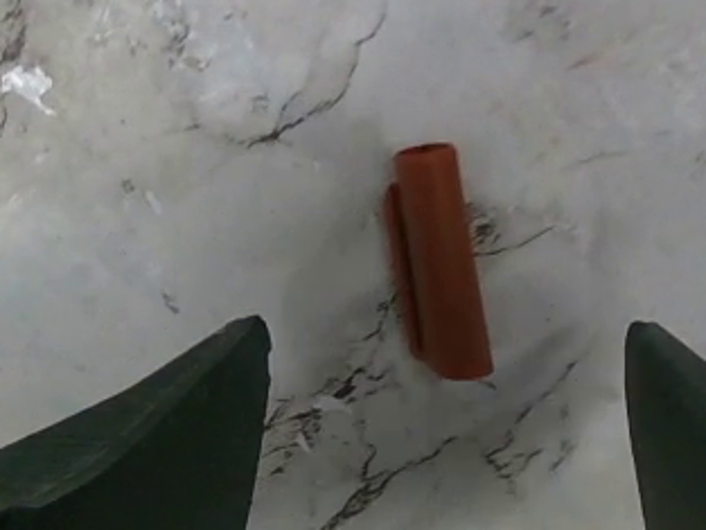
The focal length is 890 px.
From this vantage point, how far off is the surface at (319, 244)?
A: 13.2 inches B: 6.4 inches C: 27.3 inches D: 3.1 inches
B: 6.4 inches
Does the surface at (418, 513) appear closer to the camera than the surface at (461, 95) in this picture?
A: Yes B: No
B: No
the depth at the surface at (34, 389)?
A: 6.8 inches B: 3.7 inches C: 12.4 inches D: 2.0 inches
A: 6.8 inches
how far the surface at (418, 513) from the surface at (34, 389)
A: 1.6 inches B: 3.0 inches C: 5.7 inches
B: 3.0 inches
Taking depth into account, what's the distance between the surface at (695, 93) and the surface at (461, 95)?
A: 1.7 inches B: 9.4 inches C: 5.3 inches D: 3.0 inches
A: 1.7 inches
distance from camera to the surface at (695, 93)?
A: 28.0 inches B: 10.0 inches C: 6.0 inches D: 16.7 inches
C: 6.0 inches
From the camera, how far is the surface at (508, 407)?
A: 6.7 inches B: 12.9 inches C: 3.5 inches
A: 6.7 inches
